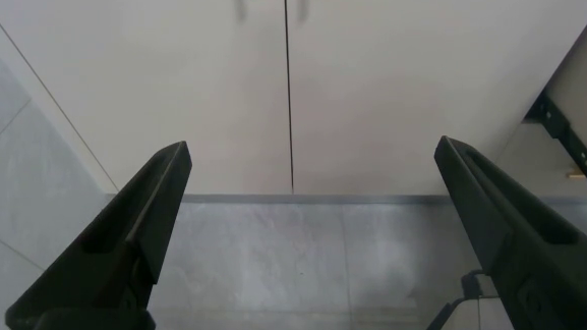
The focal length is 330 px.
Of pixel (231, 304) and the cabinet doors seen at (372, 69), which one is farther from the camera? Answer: That's pixel (231, 304).
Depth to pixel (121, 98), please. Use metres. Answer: Roughly 0.578 metres.
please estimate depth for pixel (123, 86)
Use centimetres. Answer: It's roughly 55.7 centimetres from the lens.
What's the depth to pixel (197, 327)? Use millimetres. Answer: 732 millimetres, roughly.
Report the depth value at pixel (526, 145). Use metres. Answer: Somewhere near 0.656 metres.
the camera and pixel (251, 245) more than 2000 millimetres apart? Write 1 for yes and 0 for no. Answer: 0
